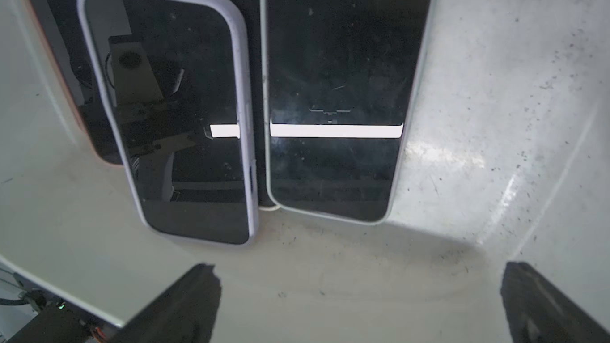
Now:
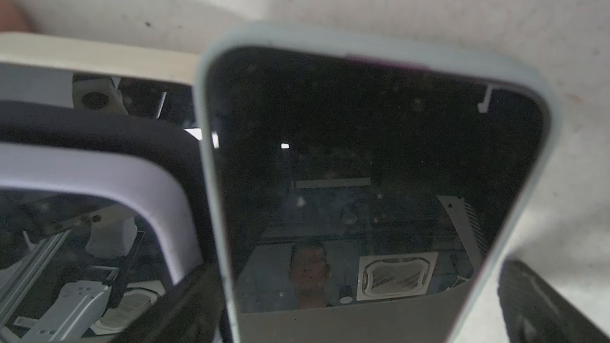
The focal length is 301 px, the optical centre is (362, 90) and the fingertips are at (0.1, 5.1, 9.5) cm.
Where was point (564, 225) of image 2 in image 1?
[469, 43]
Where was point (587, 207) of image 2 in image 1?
[480, 26]
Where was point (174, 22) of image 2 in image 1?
out of view
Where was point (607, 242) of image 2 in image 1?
[496, 52]
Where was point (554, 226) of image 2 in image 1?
[464, 46]
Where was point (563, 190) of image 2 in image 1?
[465, 15]
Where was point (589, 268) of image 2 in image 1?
[490, 76]
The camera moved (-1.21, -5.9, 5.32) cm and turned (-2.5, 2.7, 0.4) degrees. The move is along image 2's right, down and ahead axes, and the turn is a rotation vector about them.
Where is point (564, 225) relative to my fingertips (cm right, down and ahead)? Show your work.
Same point in image 1: (469, 43)
Lens distortion: small
With the camera's turn undone = (469, 43) rotated by (2.5, -2.7, -0.4) degrees = (454, 30)
Disparity in y = 30 − 225 = -195 px
Pixels from centre = 30 − 90 = -60 px
Depth = (focal length × move down − pixels from centre × move ahead) / disparity = (301 × (-5.9) − (-60) × 5.32) / (-195) = (-1775.9 − (-319.2)) / (-195) = -1456.7 / (-195) = 7.5 cm
Right of the camera ≈ 5.0 cm
Down from the camera ≈ 3.1 cm
From the fingertips = (right, down, depth) − fingertips = (5.0, 3.1, 7.5) − (0.1, 5.1, 9.5) = (4.9, -2.0, -2.0) cm
Between the fingers? no
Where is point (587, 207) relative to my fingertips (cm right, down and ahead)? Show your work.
Same point in image 1: (480, 26)
Lens distortion: small
With the camera's turn undone = (480, 26) rotated by (2.5, -2.7, -0.4) degrees = (465, 13)
Disparity in y = 13 − 207 = -194 px
Pixels from centre = 13 − 90 = -77 px
Depth = (focal length × move down − pixels from centre × move ahead) / disparity = (301 × (-5.9) − (-77) × 5.32) / (-194) = (-1775.9 − (-409.64)) / (-194) = -1366.26 / (-194) = 7.0 cm
Right of the camera = (x − centre x) × depth / focal length = (587 − 362) × 7.0 / 301 = 5.2 cm
Down from the camera = (y − centre y) × depth / focal length = (207 − 90) × 7.0 / 301 = 2.7 cm
From the fingertips = (right, down, depth) − fingertips = (5.2, 2.7, 7.0) − (0.1, 5.1, 9.5) = (5.1, -2.4, -2.5) cm
Between the fingers? no
